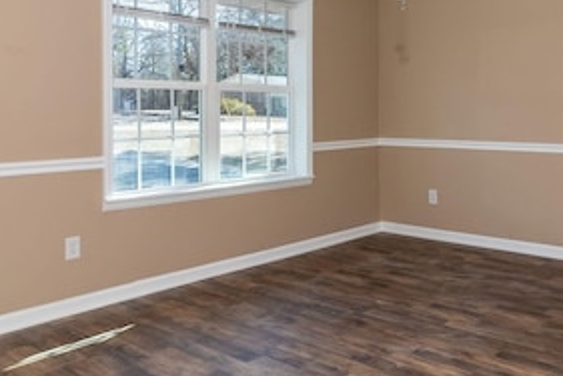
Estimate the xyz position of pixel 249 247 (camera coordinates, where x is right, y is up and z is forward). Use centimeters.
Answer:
(-21, -41, 464)

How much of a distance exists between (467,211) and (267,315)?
2.26 m

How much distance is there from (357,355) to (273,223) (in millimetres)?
1922

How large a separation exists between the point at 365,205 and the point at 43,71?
301cm

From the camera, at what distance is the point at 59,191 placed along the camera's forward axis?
3.66 meters

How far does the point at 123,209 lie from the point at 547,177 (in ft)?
10.1

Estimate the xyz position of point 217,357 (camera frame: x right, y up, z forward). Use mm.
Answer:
(-280, -775, 3050)

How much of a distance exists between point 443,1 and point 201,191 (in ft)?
8.54

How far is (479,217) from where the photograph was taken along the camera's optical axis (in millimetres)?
4995

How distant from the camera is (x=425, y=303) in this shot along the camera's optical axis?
12.1 ft

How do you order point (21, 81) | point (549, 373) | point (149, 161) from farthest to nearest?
point (149, 161) → point (21, 81) → point (549, 373)

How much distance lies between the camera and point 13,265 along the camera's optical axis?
3.53 m

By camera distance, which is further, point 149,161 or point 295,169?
point 295,169

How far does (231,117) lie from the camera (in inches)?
182

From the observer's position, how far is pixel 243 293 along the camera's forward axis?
4.02 m

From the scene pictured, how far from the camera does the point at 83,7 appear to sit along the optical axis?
3.63 metres

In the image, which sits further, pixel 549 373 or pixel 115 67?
pixel 115 67

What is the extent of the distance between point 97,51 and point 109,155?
2.04 ft

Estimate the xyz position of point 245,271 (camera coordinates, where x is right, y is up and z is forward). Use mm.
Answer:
(-232, -571, 4533)

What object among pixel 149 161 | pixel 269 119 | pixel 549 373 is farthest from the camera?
pixel 269 119

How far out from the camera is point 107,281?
390 centimetres

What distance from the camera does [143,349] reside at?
319cm

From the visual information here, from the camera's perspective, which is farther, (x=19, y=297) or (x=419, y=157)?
(x=419, y=157)
